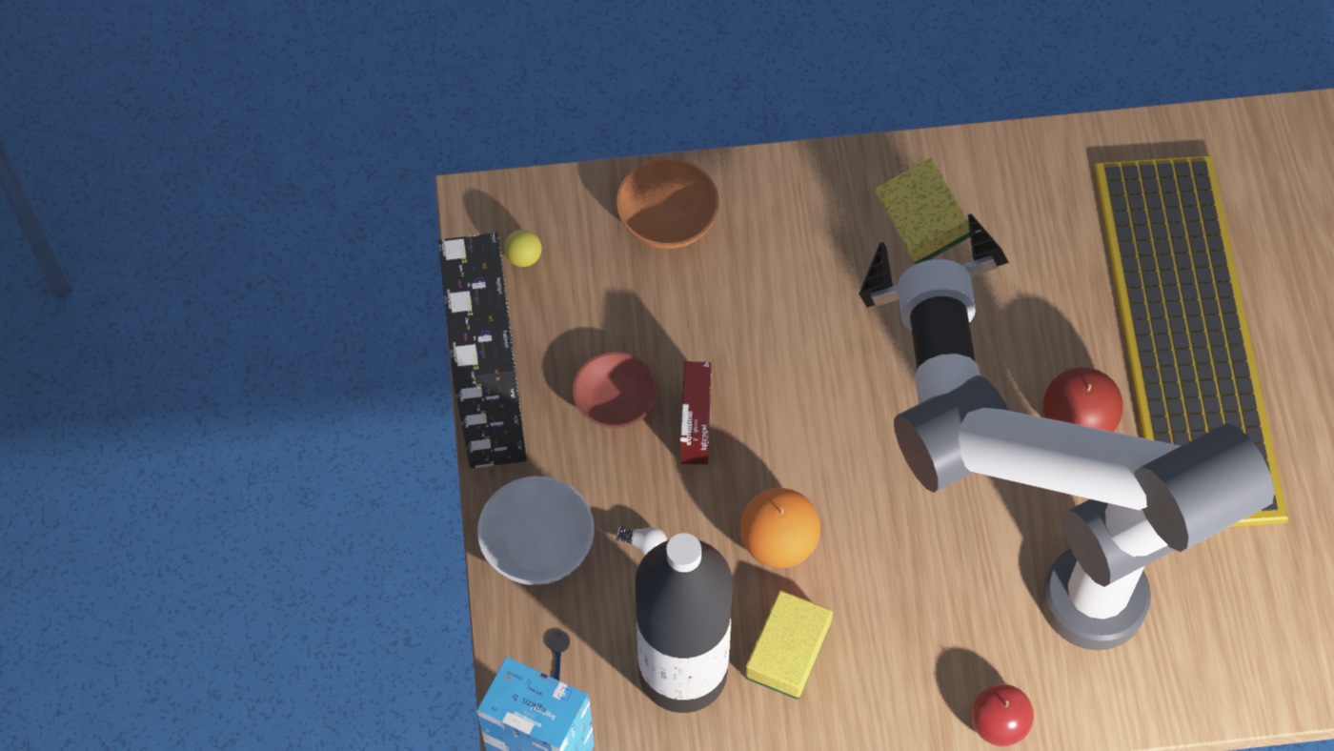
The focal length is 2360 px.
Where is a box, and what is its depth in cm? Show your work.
Position in the image: (696, 413)
Opposite edges: (694, 463), (697, 361)
Apparent span = sqrt((697 - 694)**2 + (463 - 361)**2) = 102 px
True span ~ 10.4 cm
Depth = focal length * true span / apparent span = 2360 * 10.4 / 102 = 240.6 cm
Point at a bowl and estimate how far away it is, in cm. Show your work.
Position in the image: (615, 390)
Opposite edges: (573, 389), (656, 389)
Apparent span = 656 - 573 = 83 px
True span ~ 8.7 cm
Depth = focal length * true span / apparent span = 2360 * 8.7 / 83 = 247.4 cm
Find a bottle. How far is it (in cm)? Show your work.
Position in the image: (683, 623)
Opposite edges: (636, 622), (730, 622)
Apparent span = 730 - 636 = 94 px
True span ~ 8.5 cm
Depth = focal length * true span / apparent span = 2360 * 8.5 / 94 = 213.4 cm
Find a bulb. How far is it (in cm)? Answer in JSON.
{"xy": [641, 537], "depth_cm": 236.5}
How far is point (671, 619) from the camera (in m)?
2.098
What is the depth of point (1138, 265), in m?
2.514
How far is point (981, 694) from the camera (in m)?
2.273
